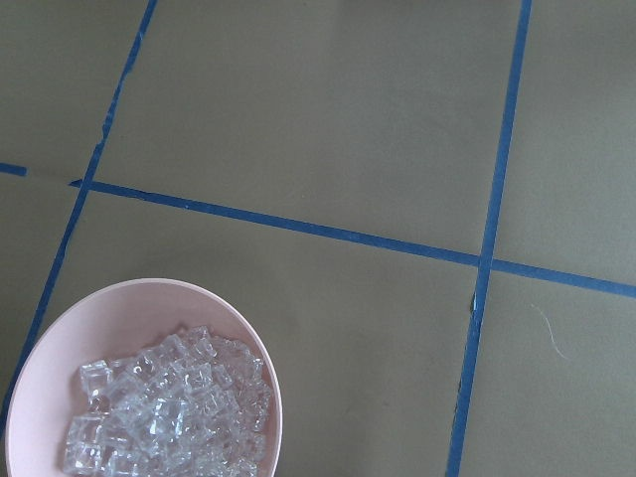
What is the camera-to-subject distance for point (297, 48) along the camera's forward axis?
0.484m

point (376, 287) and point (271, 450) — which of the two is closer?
point (271, 450)

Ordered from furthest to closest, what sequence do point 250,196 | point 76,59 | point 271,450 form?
1. point 76,59
2. point 250,196
3. point 271,450

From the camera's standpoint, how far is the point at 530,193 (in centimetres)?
42.3

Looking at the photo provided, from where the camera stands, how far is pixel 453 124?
1.465 ft

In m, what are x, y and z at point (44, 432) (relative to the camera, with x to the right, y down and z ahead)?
(-0.215, 0.153, 0.358)

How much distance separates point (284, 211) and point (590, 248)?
0.279 meters

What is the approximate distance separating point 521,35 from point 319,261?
30.5 centimetres

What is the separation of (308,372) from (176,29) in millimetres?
392

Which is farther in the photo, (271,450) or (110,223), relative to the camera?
(110,223)

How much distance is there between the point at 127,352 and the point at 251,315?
0.112 m

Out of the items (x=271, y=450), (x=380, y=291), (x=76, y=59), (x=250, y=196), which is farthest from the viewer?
(x=76, y=59)

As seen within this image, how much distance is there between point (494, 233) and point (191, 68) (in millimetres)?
354

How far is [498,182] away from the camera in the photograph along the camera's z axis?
42.9cm

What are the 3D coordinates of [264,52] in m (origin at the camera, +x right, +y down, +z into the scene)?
(-0.058, -0.196, 0.488)

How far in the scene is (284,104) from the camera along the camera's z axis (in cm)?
47.1

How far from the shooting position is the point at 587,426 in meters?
0.375

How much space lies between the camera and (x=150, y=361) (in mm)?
383

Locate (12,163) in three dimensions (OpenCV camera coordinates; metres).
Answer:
(-0.328, -0.079, 0.490)

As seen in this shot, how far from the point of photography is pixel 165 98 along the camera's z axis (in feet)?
1.600

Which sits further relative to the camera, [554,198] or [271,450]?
[554,198]

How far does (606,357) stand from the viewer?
385mm

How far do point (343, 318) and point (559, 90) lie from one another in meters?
0.302
